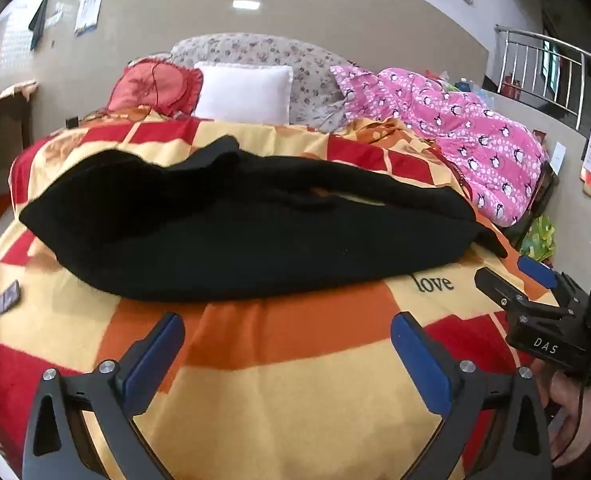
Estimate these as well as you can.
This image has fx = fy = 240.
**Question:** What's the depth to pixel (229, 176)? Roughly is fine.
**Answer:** 238 mm

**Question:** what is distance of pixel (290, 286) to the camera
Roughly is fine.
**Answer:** 168 mm

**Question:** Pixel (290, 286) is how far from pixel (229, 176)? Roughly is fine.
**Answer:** 136 mm

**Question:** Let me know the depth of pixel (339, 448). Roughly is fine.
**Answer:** 90 mm

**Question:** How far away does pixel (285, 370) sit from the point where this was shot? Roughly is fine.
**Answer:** 124 mm

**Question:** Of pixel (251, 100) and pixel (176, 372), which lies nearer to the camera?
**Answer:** Pixel (176, 372)

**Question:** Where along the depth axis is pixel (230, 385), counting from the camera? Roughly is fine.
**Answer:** 109 mm

